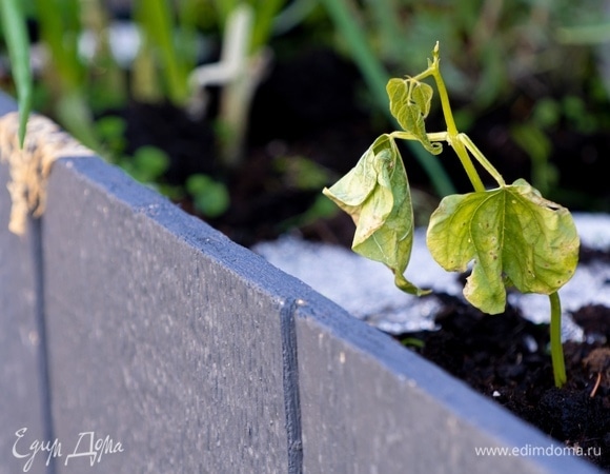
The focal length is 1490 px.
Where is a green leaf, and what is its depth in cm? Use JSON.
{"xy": [380, 209], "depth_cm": 58.6}
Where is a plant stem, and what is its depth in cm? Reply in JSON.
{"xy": [452, 125], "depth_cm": 58.4}
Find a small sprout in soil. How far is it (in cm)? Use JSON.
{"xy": [460, 220], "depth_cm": 59.4}
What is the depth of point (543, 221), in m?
0.59
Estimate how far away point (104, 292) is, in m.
0.74
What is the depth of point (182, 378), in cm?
66.2
